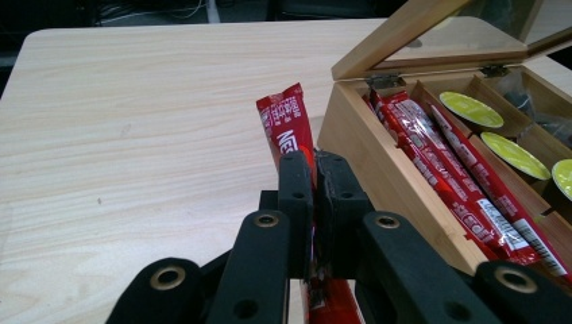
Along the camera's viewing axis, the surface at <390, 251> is 6.2 cm out.
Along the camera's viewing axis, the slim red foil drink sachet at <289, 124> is 13.5 cm out.
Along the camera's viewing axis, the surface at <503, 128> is 26.1 cm out.
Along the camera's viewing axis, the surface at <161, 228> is 21.9 cm out.
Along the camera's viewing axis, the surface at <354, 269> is 8.1 cm out.
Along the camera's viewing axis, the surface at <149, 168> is 25.5 cm out.
